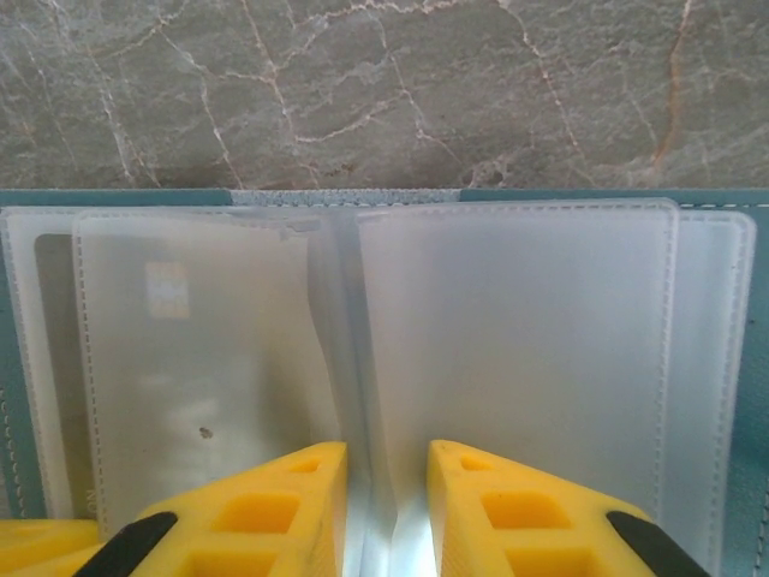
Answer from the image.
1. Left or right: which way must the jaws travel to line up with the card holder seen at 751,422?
right
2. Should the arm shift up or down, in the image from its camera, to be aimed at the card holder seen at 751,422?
up
